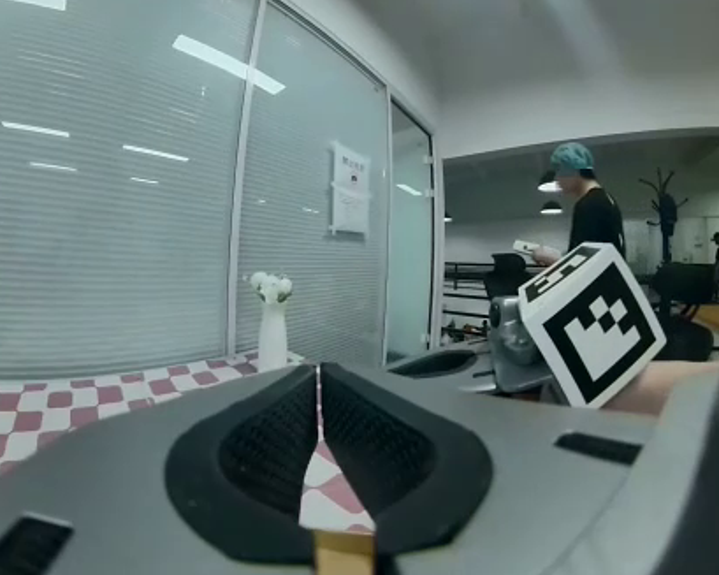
Find the depth of the vase at column 271, row 334. 78 centimetres
Depth of the spot at column 340, row 342 from the viewer? 144 centimetres
Distance of the spot at column 329, row 41 from the lens? 107 centimetres
What's the depth to the spot at column 384, row 9? 146 centimetres
Which is nearer to us in this shot, the spot at column 493, row 41 or the spot at column 81, row 143? The spot at column 81, row 143
Need depth of the spot at column 479, row 208 from the camera. 447 centimetres
